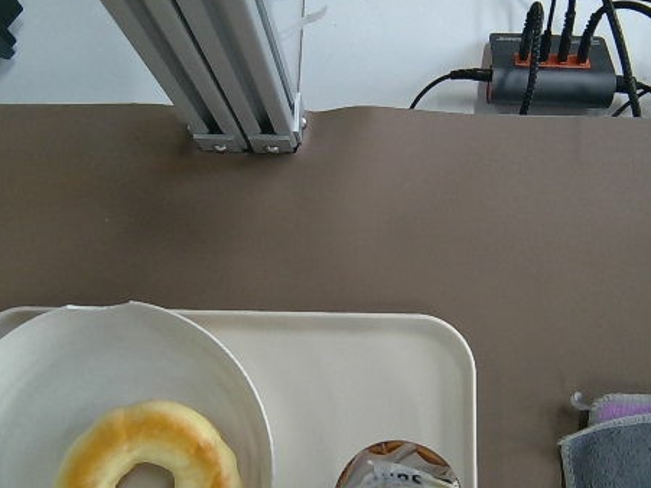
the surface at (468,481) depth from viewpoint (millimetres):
376
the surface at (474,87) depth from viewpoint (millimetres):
537
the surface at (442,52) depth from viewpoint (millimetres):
551
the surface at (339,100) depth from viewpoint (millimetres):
548
